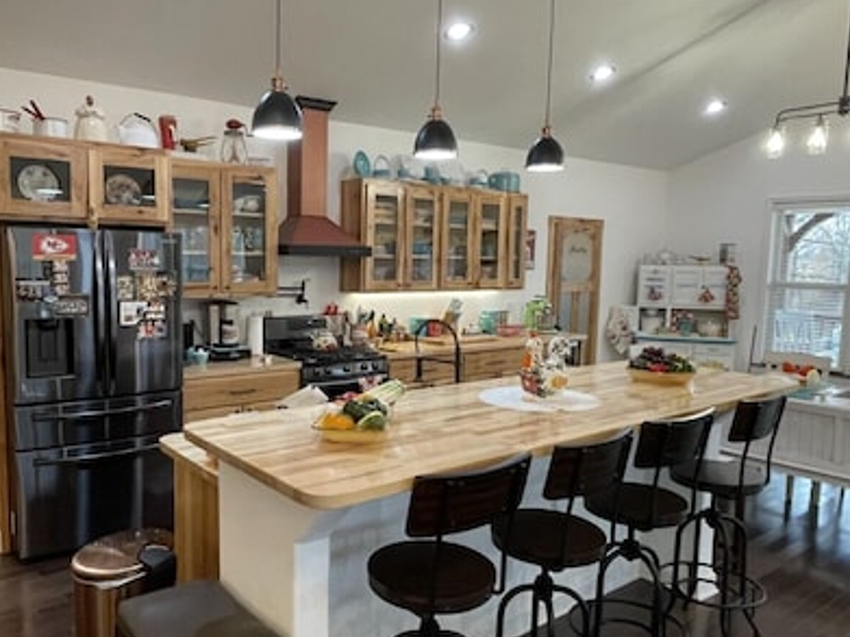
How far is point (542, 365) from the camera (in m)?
2.97
